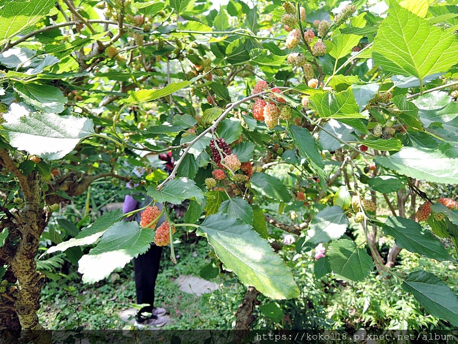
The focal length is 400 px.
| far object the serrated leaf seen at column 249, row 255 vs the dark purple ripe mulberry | dark purple ripe mulberry |
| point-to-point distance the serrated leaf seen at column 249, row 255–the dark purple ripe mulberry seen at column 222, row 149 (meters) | 0.123 |
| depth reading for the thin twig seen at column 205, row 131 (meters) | 0.362 |
